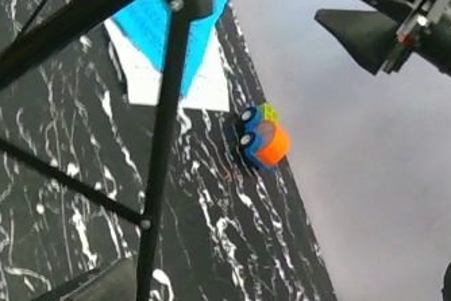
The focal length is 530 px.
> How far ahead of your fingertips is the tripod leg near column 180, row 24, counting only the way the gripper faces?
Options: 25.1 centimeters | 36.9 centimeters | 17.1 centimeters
17.1 centimeters
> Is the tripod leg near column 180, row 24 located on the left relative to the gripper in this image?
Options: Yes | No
Yes
